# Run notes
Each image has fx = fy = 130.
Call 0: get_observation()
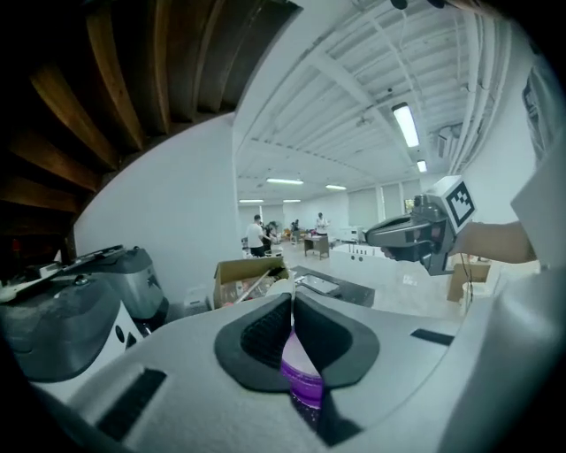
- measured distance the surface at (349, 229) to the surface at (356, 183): 1.98 m
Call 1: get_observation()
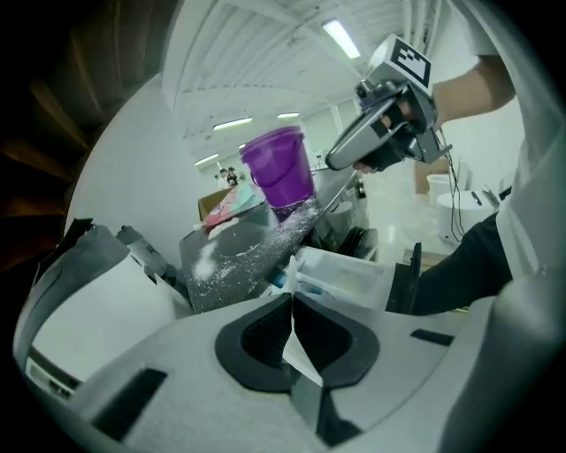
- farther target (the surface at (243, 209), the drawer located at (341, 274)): the surface at (243, 209)
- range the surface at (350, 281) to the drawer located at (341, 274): 0.02 m
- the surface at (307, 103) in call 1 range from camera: 3.82 m
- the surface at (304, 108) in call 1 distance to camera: 4.13 m
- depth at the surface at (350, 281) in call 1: 0.16 m
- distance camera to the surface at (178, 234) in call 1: 1.11 m
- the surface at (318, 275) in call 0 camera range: 1.37 m
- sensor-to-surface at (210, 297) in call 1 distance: 0.16 m
